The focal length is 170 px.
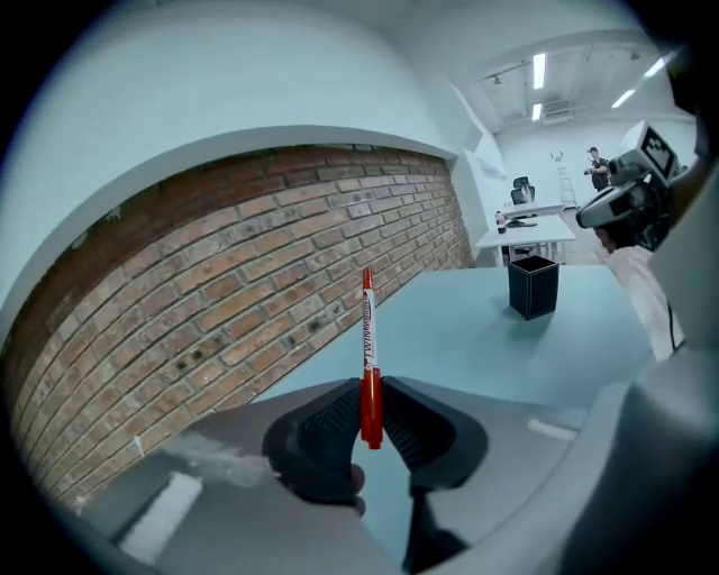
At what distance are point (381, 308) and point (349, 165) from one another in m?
0.585

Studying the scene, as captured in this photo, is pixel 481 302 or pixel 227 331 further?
pixel 481 302

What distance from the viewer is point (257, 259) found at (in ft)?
1.359

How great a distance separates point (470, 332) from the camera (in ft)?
1.126

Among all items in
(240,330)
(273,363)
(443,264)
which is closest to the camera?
(240,330)

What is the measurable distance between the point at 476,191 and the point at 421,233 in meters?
0.740

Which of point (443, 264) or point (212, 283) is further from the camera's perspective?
point (443, 264)

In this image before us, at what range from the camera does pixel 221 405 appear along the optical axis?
0.334 m

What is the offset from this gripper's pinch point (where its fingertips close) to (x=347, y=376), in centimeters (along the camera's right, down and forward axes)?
(-4.5, 15.0, 26.6)

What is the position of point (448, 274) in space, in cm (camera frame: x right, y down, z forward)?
(36.8, -7.2, 68.3)

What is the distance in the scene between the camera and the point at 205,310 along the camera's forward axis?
13.08 inches

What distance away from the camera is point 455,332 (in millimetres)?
365

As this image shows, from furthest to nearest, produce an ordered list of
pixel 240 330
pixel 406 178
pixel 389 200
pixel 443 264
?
pixel 443 264, pixel 406 178, pixel 389 200, pixel 240 330

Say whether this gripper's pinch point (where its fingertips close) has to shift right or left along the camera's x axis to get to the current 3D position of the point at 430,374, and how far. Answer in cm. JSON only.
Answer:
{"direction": "right", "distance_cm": 12.2}

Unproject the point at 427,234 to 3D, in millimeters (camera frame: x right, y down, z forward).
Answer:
(363, -323, 900)

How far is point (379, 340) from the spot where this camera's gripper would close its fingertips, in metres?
0.365

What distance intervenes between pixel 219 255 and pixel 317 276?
0.929 feet

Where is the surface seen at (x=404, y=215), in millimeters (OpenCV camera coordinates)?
(206, -376, 784)

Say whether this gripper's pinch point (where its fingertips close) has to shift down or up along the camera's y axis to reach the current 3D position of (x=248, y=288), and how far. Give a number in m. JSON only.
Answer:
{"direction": "up", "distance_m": 0.062}

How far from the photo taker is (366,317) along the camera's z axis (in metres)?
0.131

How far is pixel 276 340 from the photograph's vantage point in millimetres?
444

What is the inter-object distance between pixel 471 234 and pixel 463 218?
0.147 m

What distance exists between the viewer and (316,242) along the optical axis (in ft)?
1.704

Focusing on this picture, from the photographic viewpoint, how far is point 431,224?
93.5cm

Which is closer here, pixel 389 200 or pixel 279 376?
pixel 279 376

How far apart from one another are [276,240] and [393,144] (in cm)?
69.2

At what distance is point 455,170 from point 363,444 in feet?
5.386
